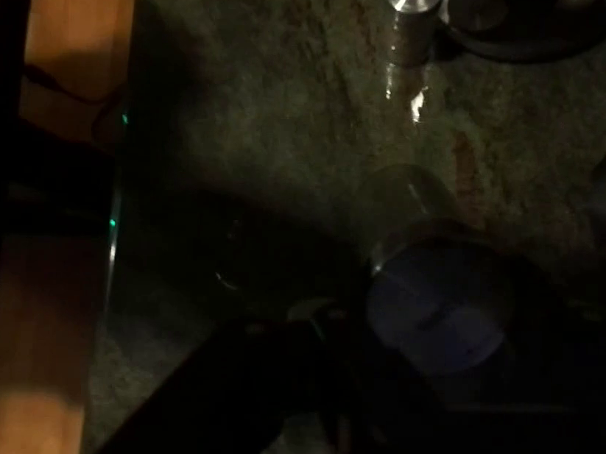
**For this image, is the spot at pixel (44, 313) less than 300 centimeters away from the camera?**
yes

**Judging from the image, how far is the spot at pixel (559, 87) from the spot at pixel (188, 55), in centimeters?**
32.6

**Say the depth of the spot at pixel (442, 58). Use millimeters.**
466

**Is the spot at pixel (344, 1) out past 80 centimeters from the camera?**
no

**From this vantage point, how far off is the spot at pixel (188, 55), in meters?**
0.496

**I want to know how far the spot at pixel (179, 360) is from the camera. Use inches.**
18.2

